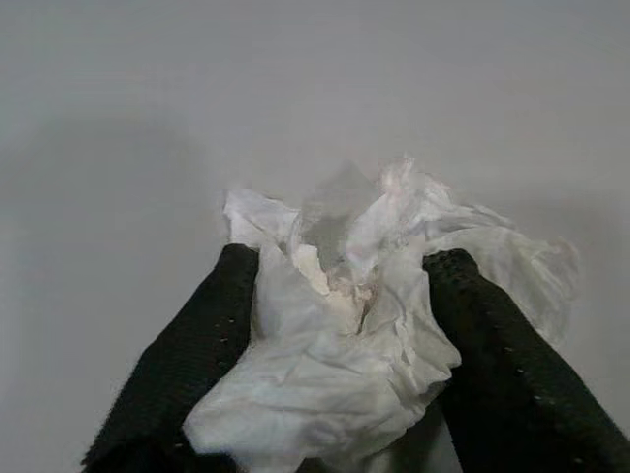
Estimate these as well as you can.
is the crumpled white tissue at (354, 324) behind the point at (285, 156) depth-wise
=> No.
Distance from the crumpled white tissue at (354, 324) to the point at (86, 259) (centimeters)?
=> roughly 7.4 cm
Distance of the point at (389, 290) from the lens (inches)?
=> 3.2 in.
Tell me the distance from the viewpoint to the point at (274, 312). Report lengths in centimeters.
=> That's 7.3 cm.
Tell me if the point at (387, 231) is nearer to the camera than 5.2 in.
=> Yes.
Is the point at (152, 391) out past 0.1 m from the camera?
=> No.
